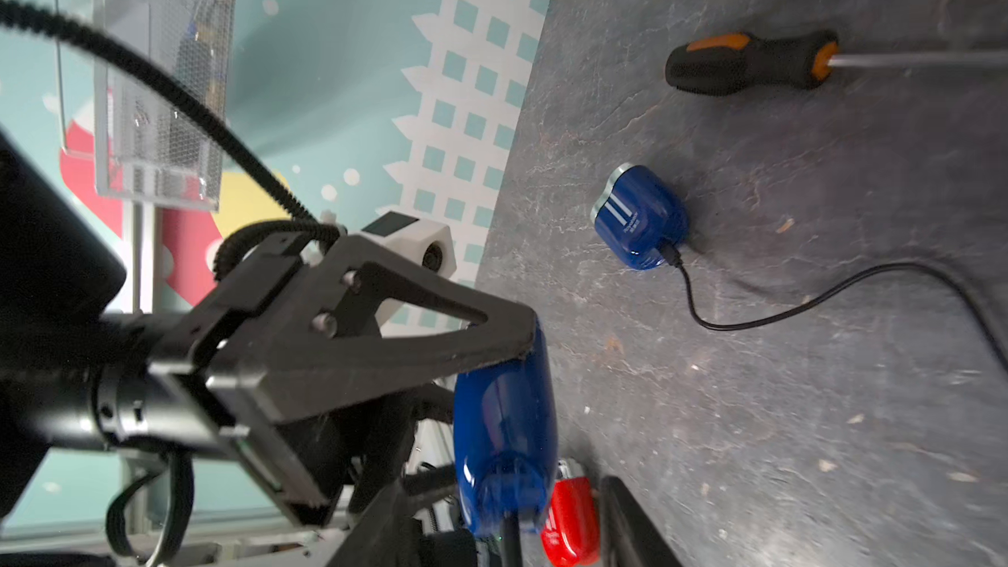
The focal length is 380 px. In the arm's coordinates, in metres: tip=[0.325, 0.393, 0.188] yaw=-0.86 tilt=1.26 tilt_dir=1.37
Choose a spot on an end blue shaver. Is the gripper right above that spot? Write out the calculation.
End blue shaver: at (506, 422)
Going straight down, the gripper lands at: (847, 497)
Gap right in the image ≈ -0.009 m
Gap up in the image ≈ 0.023 m
Image right, in the arm's axes = (cos(yaw), sin(yaw)) = (cos(-0.86), sin(-0.86)) = (0.652, -0.758)
Image up, in the arm's axes = (-sin(yaw), cos(yaw)) = (0.758, 0.652)
Move = gap right × image right + gap up × image up = -0.009 × (0.652, -0.758) + 0.023 × (0.758, 0.652) = (0.012, 0.022) m
New position = tip + move = (0.325, 0.393) + (0.012, 0.022) = (0.337, 0.415) m
Distance to move = √(0.012² + 0.022²) = 0.025 m
Lined up (within 0.02 m)? 0.025 ≥ 0.02, so no
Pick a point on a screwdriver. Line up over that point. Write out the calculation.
Screwdriver: at (719, 66)
Going straight down, the gripper lands at: (847, 497)
Gap right in the image ≈ 0.012 m (measured parallel to the ground, though from here the point appears left of the landing spot)
Gap up in the image ≈ 0.215 m
Image right, in the arm's axes = (cos(yaw), sin(yaw)) = (cos(-0.86), sin(-0.86)) = (0.652, -0.758)
Image up, in the arm's axes = (-sin(yaw), cos(yaw)) = (0.758, 0.652)
Move = gap right × image right + gap up × image up = 0.012 × (0.652, -0.758) + 0.215 × (0.758, 0.652) = (0.171, 0.131) m
New position = tip + move = (0.325, 0.393) + (0.171, 0.131) = (0.496, 0.524) m
Distance to move = √(0.171² + 0.131²) = 0.215 m
Lined up to begin with (within 0.02 m)? 0.215 ≥ 0.02, so no
